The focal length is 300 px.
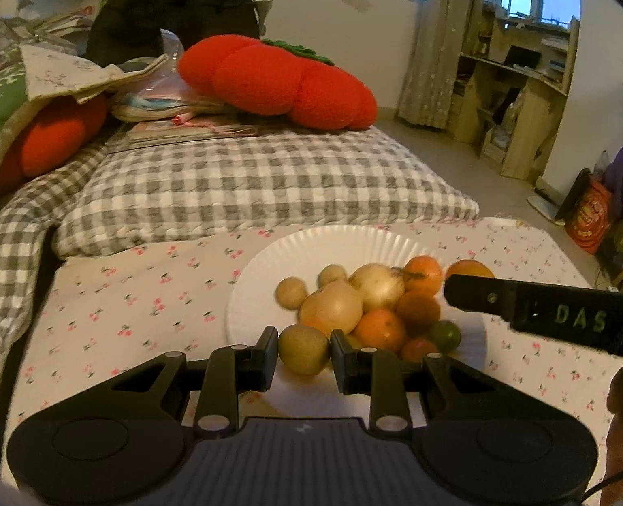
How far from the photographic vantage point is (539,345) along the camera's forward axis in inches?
10.12

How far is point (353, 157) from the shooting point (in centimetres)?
39.6

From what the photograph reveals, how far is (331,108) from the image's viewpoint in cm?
41.4

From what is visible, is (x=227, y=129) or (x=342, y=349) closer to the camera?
(x=342, y=349)

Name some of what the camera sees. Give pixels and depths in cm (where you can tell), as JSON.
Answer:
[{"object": "white paper plate", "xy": [271, 267], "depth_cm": 26.2}, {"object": "grey checked cushion", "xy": [251, 191], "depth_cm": 34.0}, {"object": "red tomato-shaped pillow", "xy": [275, 84], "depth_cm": 37.1}, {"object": "tomato", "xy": [470, 269]}, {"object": "small olive-green fruit", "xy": [303, 348]}]

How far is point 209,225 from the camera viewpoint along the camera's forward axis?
334mm

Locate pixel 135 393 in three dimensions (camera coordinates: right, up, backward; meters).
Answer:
(-0.046, -0.036, -0.063)

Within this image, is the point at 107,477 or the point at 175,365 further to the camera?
the point at 175,365

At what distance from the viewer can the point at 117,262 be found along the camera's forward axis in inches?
11.46

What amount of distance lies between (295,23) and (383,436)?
2.28 m

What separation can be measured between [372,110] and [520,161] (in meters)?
1.66

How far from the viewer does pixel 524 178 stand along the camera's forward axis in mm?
1622

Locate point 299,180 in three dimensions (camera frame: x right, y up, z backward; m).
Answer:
(-0.015, 0.088, -0.358)

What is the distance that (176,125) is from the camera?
0.44 metres

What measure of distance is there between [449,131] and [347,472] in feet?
8.12

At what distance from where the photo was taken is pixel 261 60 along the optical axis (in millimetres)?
368

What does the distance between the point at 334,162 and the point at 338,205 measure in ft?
0.20

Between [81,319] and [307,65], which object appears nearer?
[81,319]
